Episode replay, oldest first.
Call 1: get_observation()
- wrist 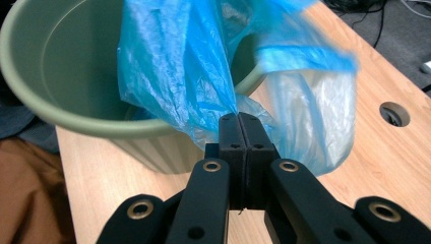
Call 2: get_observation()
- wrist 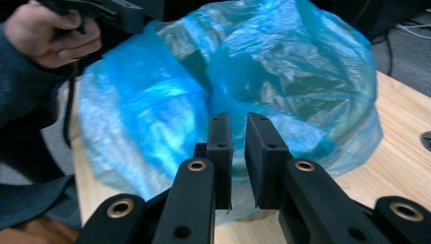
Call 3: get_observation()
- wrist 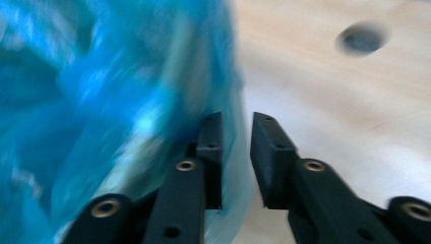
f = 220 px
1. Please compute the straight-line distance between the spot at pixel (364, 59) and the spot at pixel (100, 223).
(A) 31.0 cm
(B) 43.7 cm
A
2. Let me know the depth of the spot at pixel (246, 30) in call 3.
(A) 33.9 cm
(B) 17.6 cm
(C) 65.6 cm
A
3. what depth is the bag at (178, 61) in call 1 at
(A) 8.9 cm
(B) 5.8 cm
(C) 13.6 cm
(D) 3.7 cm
C
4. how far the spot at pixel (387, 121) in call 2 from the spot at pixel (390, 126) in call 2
1.1 cm
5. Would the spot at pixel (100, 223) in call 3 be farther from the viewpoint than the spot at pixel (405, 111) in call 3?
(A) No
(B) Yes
A
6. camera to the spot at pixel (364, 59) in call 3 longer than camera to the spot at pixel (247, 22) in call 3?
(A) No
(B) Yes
A
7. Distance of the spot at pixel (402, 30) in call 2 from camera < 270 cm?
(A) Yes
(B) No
A
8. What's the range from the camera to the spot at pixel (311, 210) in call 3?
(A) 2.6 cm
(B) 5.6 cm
B
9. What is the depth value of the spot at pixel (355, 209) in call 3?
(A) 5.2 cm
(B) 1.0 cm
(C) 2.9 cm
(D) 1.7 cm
A
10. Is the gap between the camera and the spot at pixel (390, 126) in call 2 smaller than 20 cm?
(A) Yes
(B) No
B
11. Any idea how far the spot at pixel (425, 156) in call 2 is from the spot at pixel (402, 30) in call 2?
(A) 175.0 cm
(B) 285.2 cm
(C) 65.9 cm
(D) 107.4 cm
A
